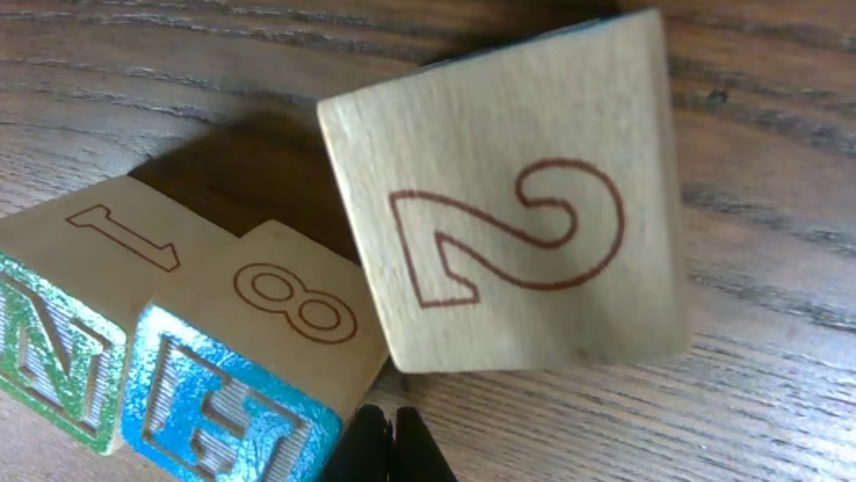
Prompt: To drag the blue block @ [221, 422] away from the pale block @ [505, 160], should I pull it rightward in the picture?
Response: no

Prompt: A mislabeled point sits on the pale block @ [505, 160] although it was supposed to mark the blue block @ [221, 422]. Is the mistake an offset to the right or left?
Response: right

